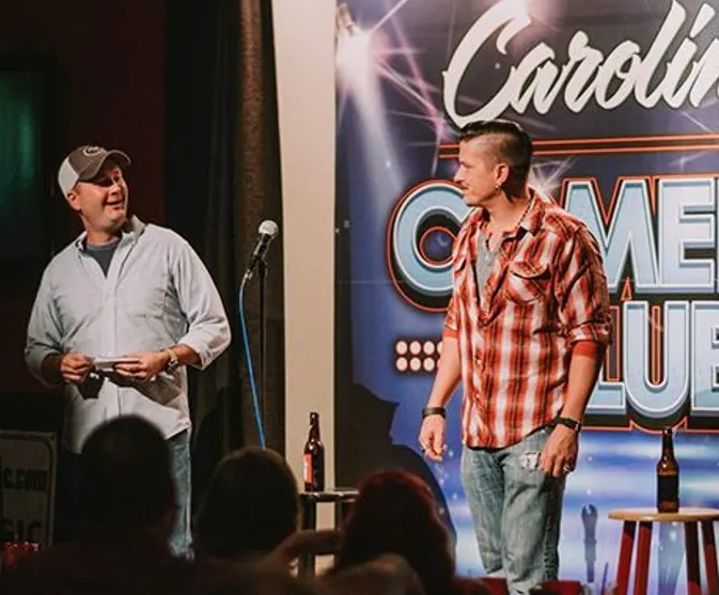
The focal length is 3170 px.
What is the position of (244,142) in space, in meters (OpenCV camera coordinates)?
(-0.43, -0.57, 11.66)

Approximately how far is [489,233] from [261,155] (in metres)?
1.76

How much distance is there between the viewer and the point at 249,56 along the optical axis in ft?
38.4

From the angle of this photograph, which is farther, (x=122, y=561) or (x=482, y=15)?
(x=482, y=15)

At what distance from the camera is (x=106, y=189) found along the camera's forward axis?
11.2 meters

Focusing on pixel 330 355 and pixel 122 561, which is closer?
pixel 122 561

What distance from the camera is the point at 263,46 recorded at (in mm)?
11757

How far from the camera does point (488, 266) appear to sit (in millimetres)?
10153

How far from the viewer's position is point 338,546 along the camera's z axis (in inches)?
247

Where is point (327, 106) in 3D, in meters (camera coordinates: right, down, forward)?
(-0.13, -0.77, 12.82)

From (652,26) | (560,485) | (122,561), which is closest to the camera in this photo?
(122,561)

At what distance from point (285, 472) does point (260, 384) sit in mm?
5338

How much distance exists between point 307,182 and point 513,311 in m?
2.84

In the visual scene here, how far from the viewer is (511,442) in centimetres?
997

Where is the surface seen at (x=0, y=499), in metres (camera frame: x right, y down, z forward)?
(-1.44, 0.81, 12.74)

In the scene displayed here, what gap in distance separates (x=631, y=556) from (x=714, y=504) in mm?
469

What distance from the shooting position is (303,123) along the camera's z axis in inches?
502

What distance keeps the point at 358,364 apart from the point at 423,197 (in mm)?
766

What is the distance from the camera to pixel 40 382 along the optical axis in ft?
42.0

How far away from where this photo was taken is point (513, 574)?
9.96 meters

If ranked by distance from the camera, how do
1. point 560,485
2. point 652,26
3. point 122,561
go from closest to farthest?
point 122,561 < point 560,485 < point 652,26

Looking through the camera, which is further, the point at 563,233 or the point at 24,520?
the point at 24,520

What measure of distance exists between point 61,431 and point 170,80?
57.4 inches
